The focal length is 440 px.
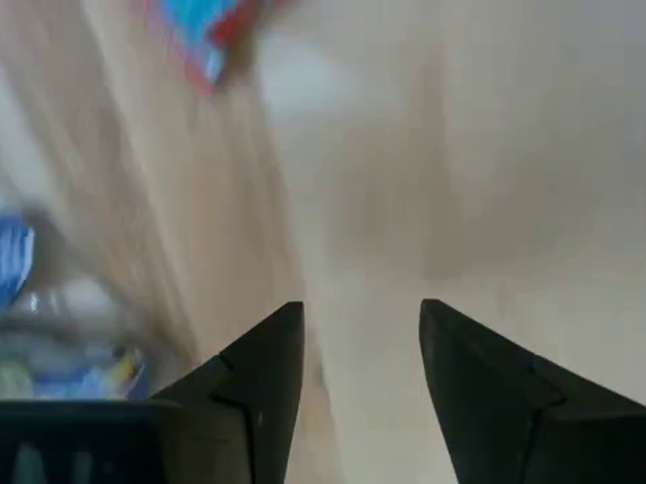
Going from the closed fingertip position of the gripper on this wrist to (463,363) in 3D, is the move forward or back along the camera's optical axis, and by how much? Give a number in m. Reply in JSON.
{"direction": "back", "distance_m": 0.030}

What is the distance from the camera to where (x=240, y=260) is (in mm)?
130

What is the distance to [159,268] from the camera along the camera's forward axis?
0.456ft

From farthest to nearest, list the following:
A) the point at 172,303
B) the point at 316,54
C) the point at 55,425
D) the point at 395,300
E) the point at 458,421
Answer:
the point at 172,303 > the point at 395,300 > the point at 316,54 > the point at 458,421 > the point at 55,425

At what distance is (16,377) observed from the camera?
0.540ft

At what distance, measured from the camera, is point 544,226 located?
10.5 cm

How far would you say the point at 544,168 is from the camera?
100 millimetres

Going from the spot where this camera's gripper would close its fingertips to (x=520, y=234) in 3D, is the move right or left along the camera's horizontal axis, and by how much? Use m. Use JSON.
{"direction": "right", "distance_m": 0.038}

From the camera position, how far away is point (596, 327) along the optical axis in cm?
11.2

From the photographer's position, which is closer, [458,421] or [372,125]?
[458,421]

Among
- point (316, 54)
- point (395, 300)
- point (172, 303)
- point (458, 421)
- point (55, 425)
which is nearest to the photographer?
point (55, 425)

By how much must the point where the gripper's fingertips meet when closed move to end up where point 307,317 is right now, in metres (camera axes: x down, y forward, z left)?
(0.003, 0.023, 0.015)

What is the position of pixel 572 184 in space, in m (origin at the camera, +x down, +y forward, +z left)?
(-0.013, 0.100, -0.058)

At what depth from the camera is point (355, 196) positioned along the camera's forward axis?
0.114 metres

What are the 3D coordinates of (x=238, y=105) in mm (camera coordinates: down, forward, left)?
(-35, 112, 22)

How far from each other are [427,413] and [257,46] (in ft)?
0.381

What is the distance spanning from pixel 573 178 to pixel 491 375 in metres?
0.057

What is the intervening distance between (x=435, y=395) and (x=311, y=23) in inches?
3.48

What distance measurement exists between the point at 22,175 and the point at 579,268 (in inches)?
6.48

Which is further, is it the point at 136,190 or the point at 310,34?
the point at 136,190

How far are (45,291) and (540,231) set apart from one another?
0.530 feet

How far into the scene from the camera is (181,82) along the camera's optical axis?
0.114 metres

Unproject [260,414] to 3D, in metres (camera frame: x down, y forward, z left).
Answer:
(0.025, 0.063, 0.009)

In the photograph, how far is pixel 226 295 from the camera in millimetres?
137

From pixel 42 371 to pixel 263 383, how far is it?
144mm

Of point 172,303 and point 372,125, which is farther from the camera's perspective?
point 172,303

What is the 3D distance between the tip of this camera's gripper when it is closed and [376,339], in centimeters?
2.3
